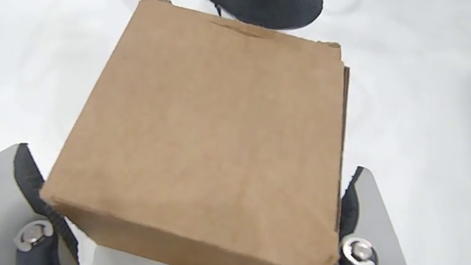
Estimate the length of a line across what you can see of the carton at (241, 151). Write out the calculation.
True size ≈ 8.1 cm
Edges: (82, 110), (341, 178)
Apparent size = √((341 − 82)² + (178 − 110)²) = 268 px
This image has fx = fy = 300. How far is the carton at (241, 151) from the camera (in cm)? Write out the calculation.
Distance from the camera = focal length × true size ÷ apparent size = 300 × 8.1 ÷ 268 = 9.1 cm
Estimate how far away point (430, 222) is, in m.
0.179
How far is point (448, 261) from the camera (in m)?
0.169
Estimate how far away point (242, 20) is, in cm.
12.6
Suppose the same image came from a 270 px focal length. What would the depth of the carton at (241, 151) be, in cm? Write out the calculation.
Distance from the camera = focal length × true size ÷ apparent size = 270 × 8.1 ÷ 268 = 8.2 cm
